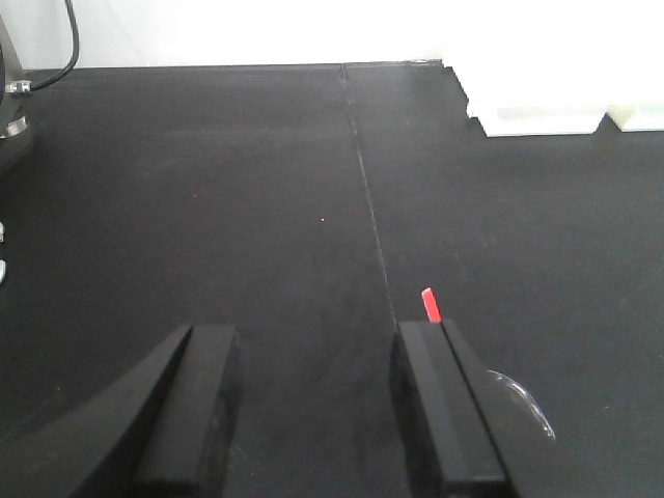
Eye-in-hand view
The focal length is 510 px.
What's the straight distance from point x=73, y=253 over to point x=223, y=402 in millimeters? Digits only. 423
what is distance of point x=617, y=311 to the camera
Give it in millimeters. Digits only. 418
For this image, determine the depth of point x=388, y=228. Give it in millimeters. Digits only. 490
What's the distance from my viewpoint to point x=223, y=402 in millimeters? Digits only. 94
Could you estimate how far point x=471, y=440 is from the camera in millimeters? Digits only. 78
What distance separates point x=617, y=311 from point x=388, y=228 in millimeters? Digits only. 202
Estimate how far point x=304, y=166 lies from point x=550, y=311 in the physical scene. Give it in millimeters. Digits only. 286
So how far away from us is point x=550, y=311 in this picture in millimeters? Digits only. 418
